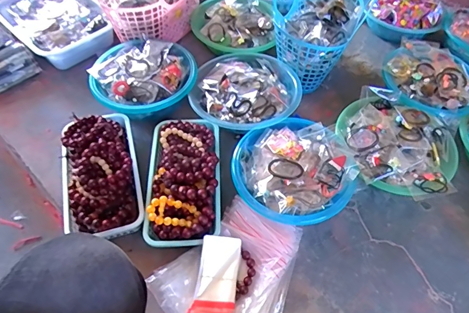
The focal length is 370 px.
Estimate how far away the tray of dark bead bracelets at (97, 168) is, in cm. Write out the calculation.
Edge pixels: (103, 115), (108, 239)
Physical size ~ 22.9 cm
Apparent size = sqrt((108 - 103)**2 + (239 - 115)**2) = 124 px
Distance = focal length * physical size / apparent size = 370 * 22.9 / 124 = 68.3 cm
